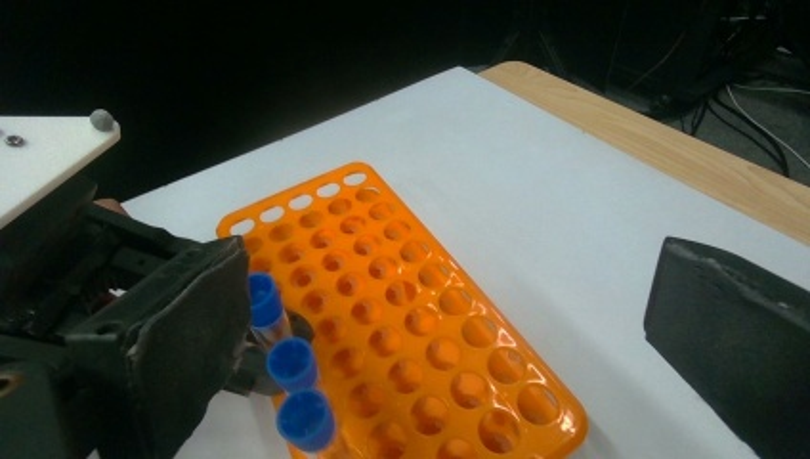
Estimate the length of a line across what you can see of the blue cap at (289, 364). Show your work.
Physical size: about 1.6 cm
Endpoints: (267, 370), (313, 358)
Apparent size = sqrt((313 - 267)^2 + (370 - 358)^2) = 48 px
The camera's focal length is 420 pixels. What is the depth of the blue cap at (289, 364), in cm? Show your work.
Depth = focal length * physical size / apparent size = 420 * 1.6 / 48 = 14.0 cm
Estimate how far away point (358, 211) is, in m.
0.293
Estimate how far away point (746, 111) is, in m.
1.447
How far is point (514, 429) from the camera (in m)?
0.185
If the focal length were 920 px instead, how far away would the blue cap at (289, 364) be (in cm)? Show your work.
Depth = focal length * physical size / apparent size = 920 * 1.6 / 48 = 30.7 cm
